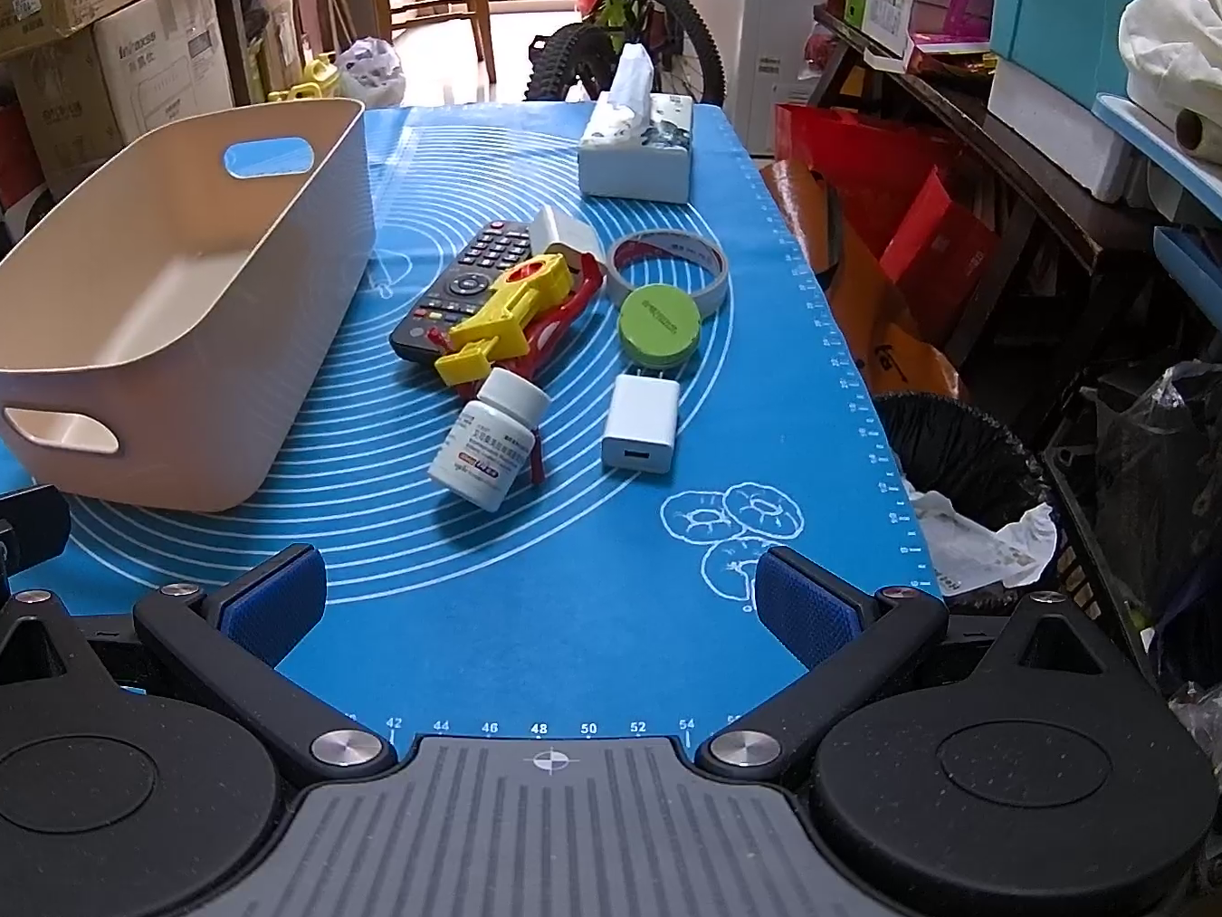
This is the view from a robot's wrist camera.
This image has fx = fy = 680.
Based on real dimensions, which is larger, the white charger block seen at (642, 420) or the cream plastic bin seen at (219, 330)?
The cream plastic bin.
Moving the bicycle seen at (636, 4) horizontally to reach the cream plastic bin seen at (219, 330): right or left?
Left.
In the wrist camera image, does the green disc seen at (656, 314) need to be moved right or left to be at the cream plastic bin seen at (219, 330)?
Left.
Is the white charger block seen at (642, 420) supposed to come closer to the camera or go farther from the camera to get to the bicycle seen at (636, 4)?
Farther.
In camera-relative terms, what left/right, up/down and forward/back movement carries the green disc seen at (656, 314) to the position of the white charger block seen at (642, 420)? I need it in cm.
Left: 1.6 centimeters, down: 6.0 centimeters, back: 5.3 centimeters.
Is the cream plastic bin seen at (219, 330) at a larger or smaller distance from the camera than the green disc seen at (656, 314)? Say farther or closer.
Closer.
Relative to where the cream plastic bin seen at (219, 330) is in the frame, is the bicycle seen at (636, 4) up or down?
Up.
